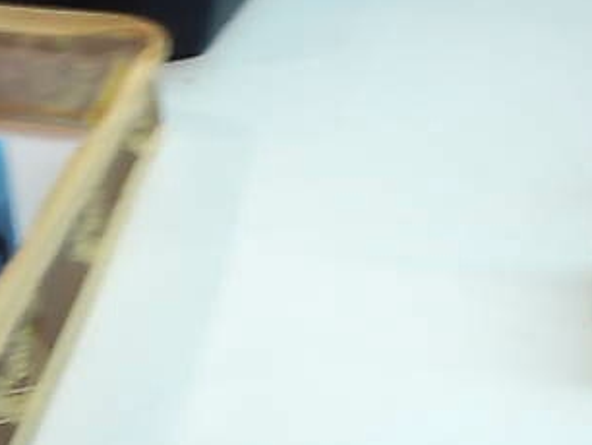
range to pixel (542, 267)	34 cm
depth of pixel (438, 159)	40 cm
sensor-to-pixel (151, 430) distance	26 cm
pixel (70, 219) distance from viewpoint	27 cm
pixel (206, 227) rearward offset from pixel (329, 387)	6 cm
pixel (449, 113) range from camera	44 cm
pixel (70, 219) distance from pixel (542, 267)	18 cm
